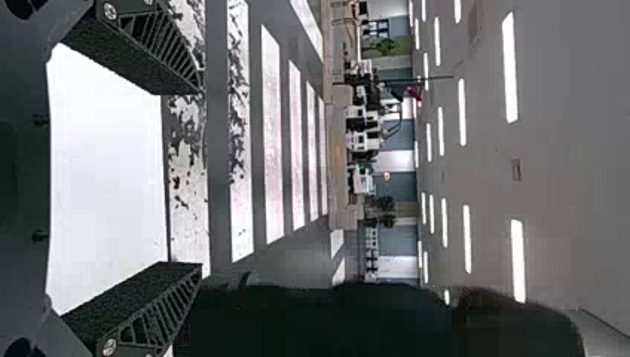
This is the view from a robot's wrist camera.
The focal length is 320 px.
Measured from the camera, the spot at pixel (250, 94) is 2.95 m away.
Measured from the camera, the spot at pixel (577, 37) is 2.51 m away.
Measured from the camera, the spot at pixel (563, 305) is 2.78 m away.
Measured from the camera, the spot at pixel (210, 225) is 2.21 m away.
Measured from the camera, the spot at pixel (563, 201) is 2.75 m away.
Measured from the camera, the spot at pixel (286, 174) is 3.89 m away.
